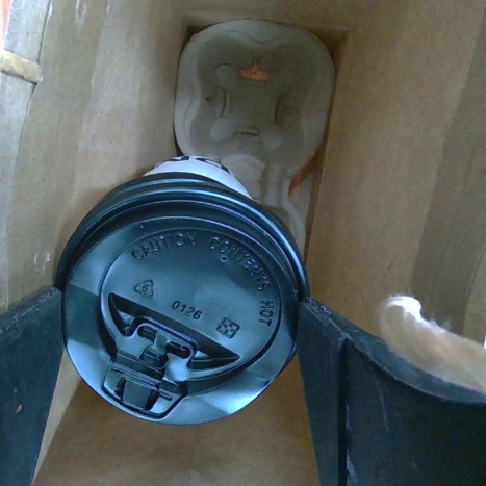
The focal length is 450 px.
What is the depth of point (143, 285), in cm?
13.9
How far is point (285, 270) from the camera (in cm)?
13.4
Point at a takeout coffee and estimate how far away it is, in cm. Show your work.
Pixel: (177, 276)
Edge pixels: (90, 385), (269, 211)
Size in the image = sqrt((269 - 90)^2 + (385 - 211)^2) = 250 px
True size: about 8.2 cm
Depth = focal length * true size / size in the image = 450 * 8.2 / 250 = 14.8 cm
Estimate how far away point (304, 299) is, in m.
0.137
